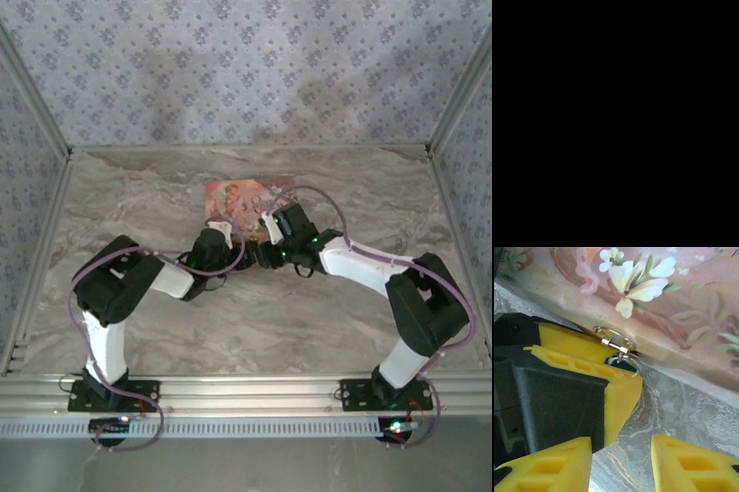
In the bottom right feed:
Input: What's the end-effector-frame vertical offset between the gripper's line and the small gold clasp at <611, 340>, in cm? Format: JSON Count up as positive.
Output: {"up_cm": 4.2}
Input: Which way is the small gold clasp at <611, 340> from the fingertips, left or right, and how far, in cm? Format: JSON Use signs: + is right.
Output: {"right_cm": -0.5}
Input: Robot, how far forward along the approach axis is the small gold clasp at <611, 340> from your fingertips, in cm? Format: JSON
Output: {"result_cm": 3.1}
